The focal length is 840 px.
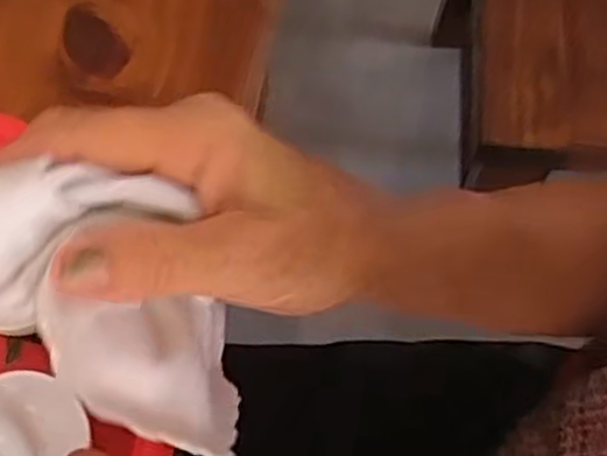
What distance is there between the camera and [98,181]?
23.2cm

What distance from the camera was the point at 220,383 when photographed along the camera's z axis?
32.3 cm

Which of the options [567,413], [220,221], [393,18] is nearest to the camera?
[220,221]

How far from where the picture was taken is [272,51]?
1.187 m

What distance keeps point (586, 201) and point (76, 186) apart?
23.2cm

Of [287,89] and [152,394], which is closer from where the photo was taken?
[152,394]

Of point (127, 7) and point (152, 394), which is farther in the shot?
point (127, 7)

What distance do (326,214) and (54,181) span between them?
79 millimetres

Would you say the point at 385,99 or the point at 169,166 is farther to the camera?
the point at 385,99

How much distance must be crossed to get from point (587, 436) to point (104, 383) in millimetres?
186

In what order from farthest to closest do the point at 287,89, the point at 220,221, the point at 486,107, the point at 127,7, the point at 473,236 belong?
the point at 287,89 > the point at 486,107 > the point at 127,7 > the point at 473,236 > the point at 220,221

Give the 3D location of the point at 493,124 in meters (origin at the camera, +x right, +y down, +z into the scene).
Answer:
(0.172, -0.094, 0.780)

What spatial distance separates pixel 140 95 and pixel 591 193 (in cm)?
21.3

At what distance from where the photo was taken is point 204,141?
0.783 feet

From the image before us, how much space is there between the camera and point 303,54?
1.197m

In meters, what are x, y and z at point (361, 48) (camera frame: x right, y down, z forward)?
(0.083, -0.260, 1.229)

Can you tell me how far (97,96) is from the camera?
16.13 inches

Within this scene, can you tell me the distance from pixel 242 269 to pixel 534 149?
589mm

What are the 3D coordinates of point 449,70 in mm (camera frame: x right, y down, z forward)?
(214, -233, 1269)

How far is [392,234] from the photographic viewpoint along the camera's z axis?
26.6 centimetres

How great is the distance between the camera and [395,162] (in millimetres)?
1148

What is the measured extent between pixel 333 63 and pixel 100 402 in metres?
1.021

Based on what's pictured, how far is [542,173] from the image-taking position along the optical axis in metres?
0.793
